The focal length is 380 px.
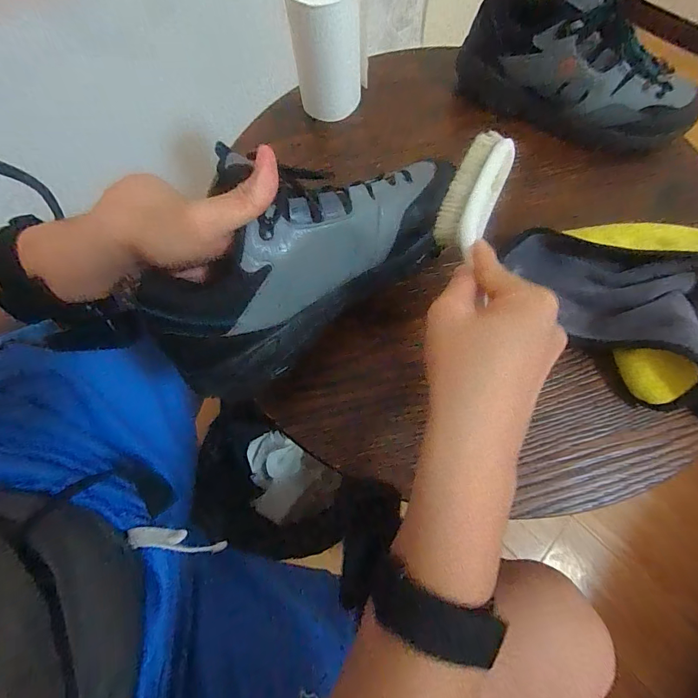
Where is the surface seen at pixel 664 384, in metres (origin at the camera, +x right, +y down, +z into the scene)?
(0.260, 0.028, 0.299)

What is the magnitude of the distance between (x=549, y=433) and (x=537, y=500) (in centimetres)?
5.6

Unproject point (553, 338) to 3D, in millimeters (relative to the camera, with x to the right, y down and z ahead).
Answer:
(116, -6, 207)

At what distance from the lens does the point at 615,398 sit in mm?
323

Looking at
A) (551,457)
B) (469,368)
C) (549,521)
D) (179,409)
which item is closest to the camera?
(469,368)

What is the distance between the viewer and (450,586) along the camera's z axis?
0.178 meters

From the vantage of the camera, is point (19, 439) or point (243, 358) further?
point (19, 439)

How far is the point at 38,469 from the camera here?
0.393 metres

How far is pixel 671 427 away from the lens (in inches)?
12.21

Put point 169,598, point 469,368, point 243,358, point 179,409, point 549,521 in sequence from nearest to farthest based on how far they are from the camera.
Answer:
point 469,368, point 243,358, point 169,598, point 179,409, point 549,521

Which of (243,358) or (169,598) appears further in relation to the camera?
(169,598)

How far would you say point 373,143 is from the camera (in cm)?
46.2

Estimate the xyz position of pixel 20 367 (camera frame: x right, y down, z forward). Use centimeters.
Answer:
(-33.7, 1.6, 42.4)

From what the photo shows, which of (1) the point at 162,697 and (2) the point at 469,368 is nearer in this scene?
(2) the point at 469,368

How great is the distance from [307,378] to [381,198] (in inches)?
6.63

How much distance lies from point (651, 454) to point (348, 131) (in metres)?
0.467

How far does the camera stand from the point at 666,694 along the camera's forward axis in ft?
2.237

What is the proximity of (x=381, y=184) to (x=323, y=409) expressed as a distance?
0.193 metres

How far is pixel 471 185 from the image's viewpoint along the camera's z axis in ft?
0.950

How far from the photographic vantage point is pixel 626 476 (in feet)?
0.987

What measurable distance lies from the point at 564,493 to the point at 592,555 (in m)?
0.651

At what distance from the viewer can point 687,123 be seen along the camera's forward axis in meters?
0.380

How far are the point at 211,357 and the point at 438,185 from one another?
0.717 feet
